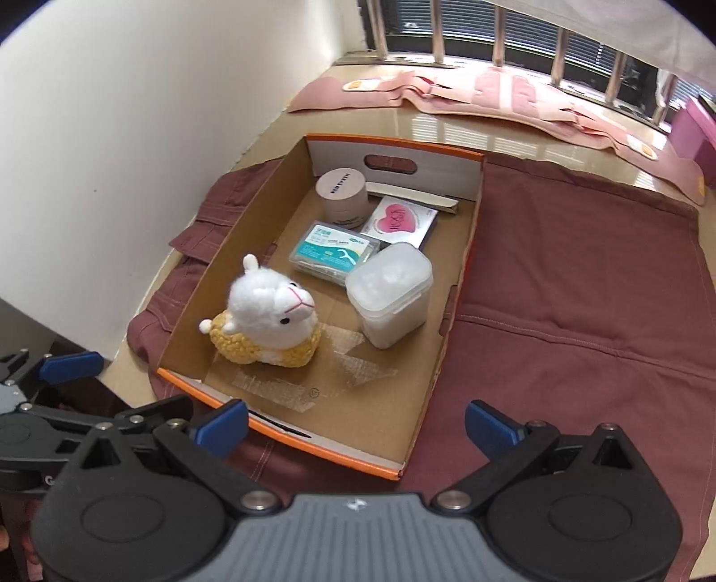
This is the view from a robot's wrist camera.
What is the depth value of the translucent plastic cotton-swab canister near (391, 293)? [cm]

24.2 centimeters

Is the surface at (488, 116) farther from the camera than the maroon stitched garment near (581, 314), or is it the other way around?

The surface at (488, 116)

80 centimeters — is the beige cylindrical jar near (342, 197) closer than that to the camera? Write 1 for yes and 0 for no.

1

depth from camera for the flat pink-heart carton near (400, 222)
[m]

0.347 meters

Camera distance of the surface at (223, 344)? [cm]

28.2 centimeters

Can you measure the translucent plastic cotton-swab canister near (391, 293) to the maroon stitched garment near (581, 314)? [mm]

213 millimeters

